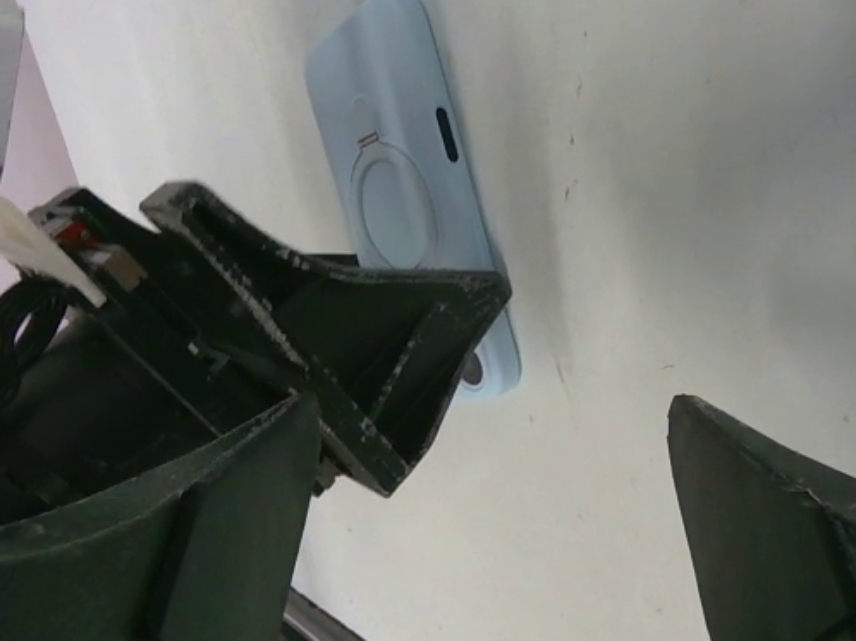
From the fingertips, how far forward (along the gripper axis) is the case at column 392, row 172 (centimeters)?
About 13.3 cm, forward only.

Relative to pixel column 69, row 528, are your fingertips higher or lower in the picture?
The fingertips are higher in the picture.

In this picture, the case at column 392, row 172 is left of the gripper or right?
Left, as far as I can tell.

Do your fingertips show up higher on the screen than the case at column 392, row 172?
No.

